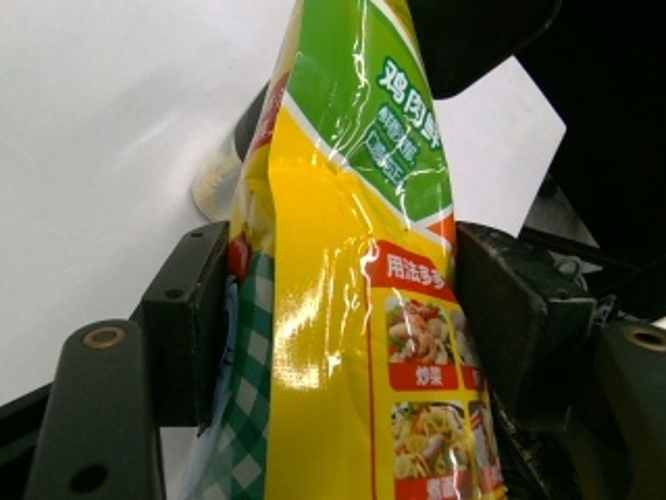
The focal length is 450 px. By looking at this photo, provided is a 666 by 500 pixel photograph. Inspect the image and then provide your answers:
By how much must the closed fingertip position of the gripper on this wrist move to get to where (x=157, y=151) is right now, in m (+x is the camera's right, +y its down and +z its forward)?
(-0.097, -0.056, 0.128)

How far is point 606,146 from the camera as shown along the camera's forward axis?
50.12 inches

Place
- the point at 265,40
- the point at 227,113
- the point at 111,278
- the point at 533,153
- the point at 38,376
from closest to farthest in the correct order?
1. the point at 38,376
2. the point at 111,278
3. the point at 227,113
4. the point at 265,40
5. the point at 533,153

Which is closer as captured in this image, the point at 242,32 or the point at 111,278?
the point at 111,278

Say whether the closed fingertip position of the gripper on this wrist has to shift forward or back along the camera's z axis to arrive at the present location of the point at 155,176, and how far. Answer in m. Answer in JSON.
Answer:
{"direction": "forward", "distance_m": 0.124}

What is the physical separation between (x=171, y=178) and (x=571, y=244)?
1.490 metres

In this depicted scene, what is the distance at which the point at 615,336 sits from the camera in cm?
7.3

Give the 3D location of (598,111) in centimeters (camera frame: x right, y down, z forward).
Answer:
(67.9, -35.7, 121.2)

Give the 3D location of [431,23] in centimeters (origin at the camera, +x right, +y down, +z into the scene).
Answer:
(4.3, -10.0, 20.4)

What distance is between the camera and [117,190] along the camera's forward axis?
0.223 m

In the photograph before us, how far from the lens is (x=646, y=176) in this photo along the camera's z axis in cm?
126.8

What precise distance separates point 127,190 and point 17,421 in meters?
0.182

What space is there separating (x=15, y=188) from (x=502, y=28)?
227 millimetres

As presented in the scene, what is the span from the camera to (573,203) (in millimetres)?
1467

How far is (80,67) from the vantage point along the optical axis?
227mm

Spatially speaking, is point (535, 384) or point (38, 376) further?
point (38, 376)

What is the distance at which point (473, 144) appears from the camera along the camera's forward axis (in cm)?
40.0

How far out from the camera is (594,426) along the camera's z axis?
7.4cm

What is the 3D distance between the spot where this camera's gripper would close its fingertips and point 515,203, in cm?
34.4

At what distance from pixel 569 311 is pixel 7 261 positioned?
215mm

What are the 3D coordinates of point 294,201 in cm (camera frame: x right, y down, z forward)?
(-0.7, -0.9, 8.1)

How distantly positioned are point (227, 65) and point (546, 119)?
1.132ft

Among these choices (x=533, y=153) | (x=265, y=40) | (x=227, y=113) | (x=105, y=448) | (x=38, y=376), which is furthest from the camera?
(x=533, y=153)

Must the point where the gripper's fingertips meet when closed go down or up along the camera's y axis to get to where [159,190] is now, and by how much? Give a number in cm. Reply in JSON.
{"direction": "up", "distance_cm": 3.4}

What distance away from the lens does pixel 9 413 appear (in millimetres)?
62

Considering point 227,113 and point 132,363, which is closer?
point 132,363

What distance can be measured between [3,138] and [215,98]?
0.378 feet
